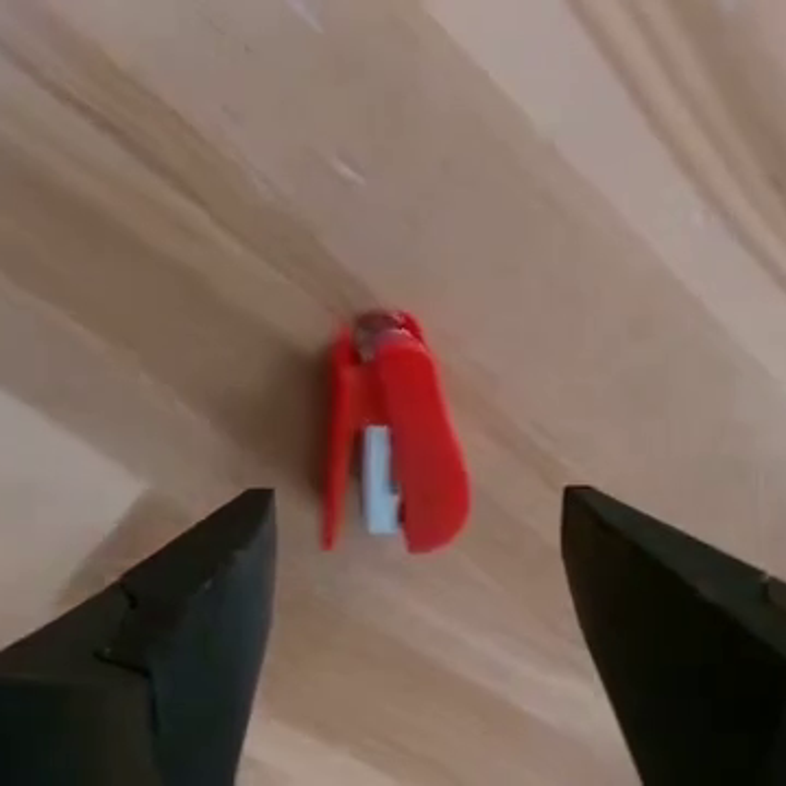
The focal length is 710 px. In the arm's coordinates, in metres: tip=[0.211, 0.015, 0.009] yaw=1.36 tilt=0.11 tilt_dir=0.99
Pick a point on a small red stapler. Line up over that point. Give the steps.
Small red stapler: pixel (394, 446)
Where the gripper would land: (412, 463)
Error right in the picture ~ -0.004 m
Error up in the picture ~ 0.002 m
Picture right, in the arm's axes = (cos(yaw), sin(yaw)) = (cos(1.36), sin(1.36)) = (0.209, 0.978)
Picture up, in the arm's axes = (-sin(yaw), cos(yaw)) = (-0.978, 0.209)
Move = error right * picture right + error up * picture up = -0.004 * (0.209, 0.978) + 0.002 * (-0.978, 0.209) = (-0.003, -0.003) m
Goal = tip + move = (0.211, 0.015) + (-0.003, -0.003) = (0.208, 0.012) m
Length of the move = sqrt((-0.003)**2 + (-0.003)**2) = 0.004 m
Lined up before moving (within 0.02 m)? 0.004 < 0.02, so yes
